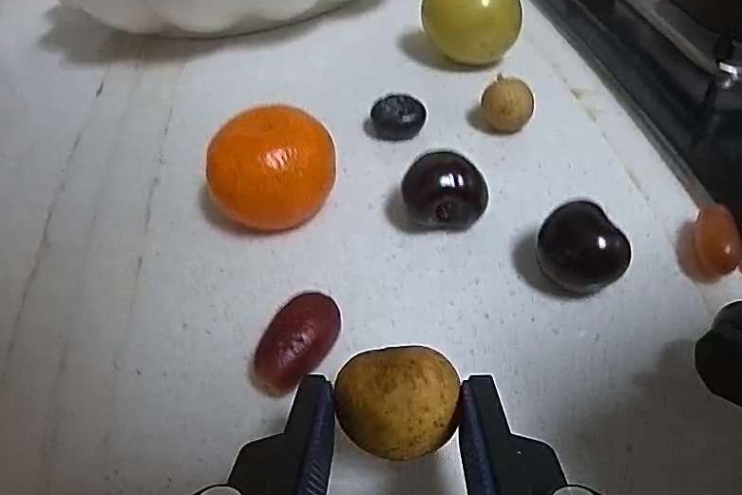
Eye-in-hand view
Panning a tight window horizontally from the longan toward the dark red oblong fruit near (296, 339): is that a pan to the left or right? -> Left.
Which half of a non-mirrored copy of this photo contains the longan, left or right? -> Right.
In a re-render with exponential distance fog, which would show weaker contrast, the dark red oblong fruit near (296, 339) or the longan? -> The longan.
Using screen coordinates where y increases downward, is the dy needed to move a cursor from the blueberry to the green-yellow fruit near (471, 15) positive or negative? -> Negative.
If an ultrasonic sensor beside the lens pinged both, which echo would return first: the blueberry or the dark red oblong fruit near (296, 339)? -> The dark red oblong fruit.
